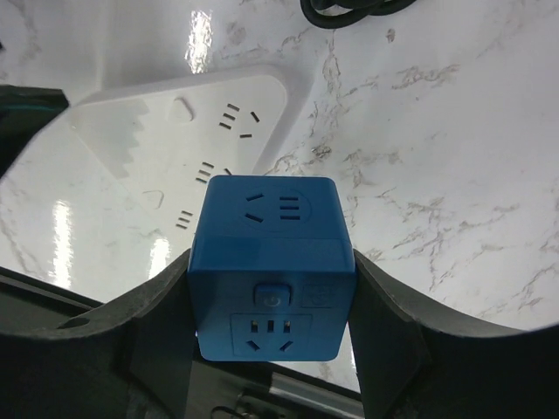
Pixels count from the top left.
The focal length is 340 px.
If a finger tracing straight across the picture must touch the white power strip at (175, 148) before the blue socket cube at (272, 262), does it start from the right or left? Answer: left
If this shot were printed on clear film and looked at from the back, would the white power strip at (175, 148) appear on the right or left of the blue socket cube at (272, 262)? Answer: right
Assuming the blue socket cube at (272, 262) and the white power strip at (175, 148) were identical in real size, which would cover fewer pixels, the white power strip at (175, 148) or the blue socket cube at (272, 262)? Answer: the white power strip
